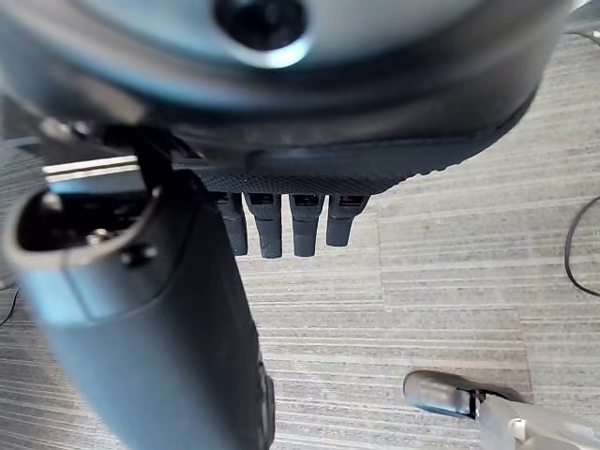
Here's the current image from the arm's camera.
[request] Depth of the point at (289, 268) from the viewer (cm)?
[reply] 71.7 cm
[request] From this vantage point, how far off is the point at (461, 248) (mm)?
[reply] 585 mm
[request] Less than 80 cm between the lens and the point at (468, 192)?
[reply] yes
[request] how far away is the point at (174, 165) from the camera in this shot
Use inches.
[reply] 2.4 in
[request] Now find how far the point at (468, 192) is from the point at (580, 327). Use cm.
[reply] 31.1 cm
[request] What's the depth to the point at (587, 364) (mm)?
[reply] 487 mm
